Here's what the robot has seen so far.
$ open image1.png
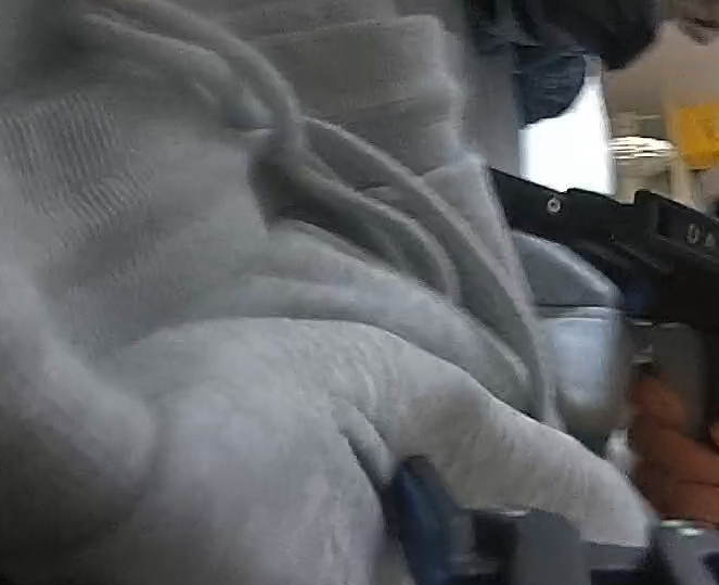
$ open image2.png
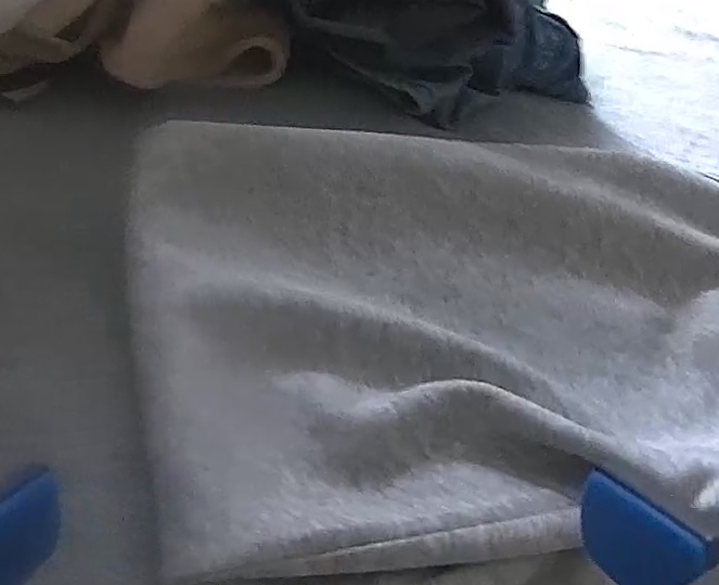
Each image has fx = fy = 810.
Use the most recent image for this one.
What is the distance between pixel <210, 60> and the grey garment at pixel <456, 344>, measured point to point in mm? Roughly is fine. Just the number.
236
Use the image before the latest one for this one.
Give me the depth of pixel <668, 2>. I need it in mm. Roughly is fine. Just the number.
407
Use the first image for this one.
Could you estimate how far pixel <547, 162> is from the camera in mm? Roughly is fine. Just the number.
634
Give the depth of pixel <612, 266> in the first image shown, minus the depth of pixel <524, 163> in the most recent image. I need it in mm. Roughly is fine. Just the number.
-83
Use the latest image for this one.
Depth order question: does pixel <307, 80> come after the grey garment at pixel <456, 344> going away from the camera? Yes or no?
yes
